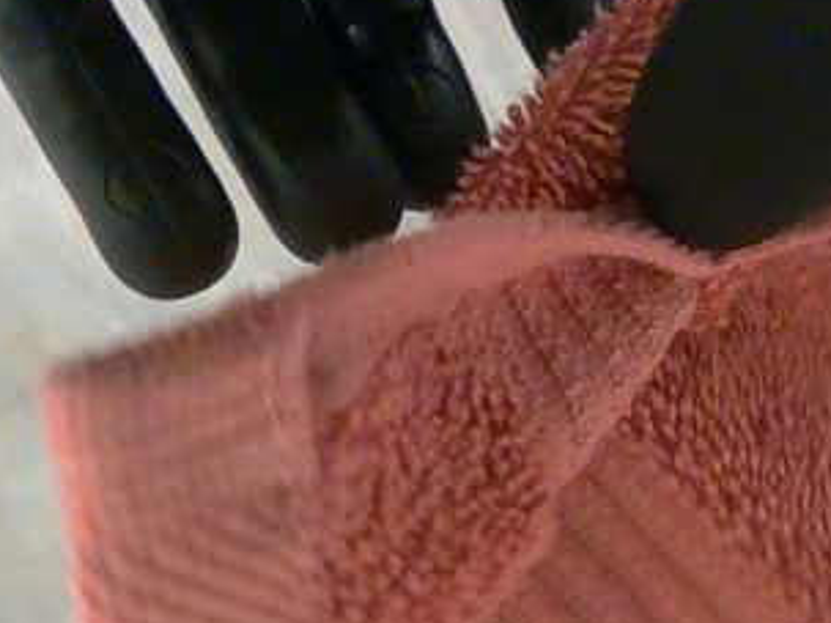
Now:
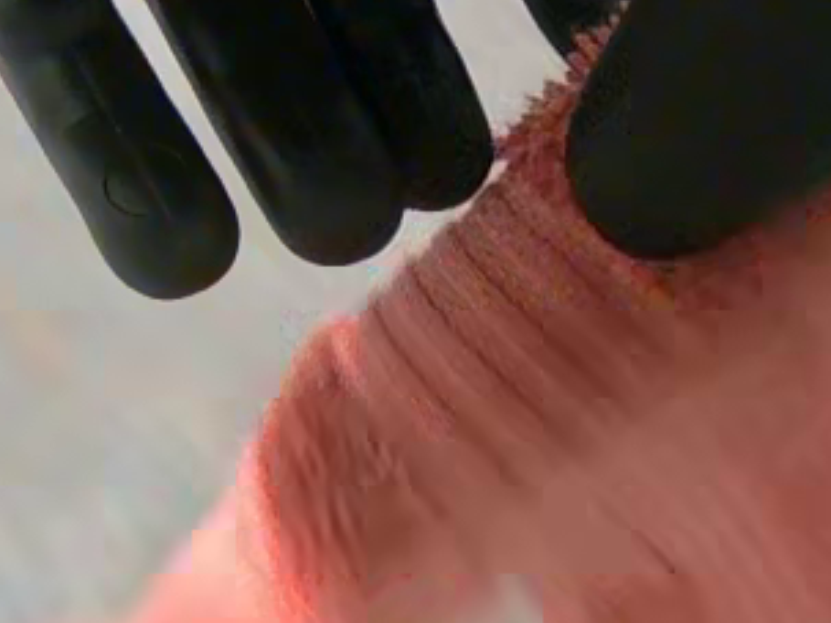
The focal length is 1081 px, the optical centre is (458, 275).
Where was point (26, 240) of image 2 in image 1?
out of view
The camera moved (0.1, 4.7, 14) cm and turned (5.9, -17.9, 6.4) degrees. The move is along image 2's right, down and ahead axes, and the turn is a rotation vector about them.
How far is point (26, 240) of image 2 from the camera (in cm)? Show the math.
In image 1: out of view, so can't triangulate
Depth ≈ 59.5 cm
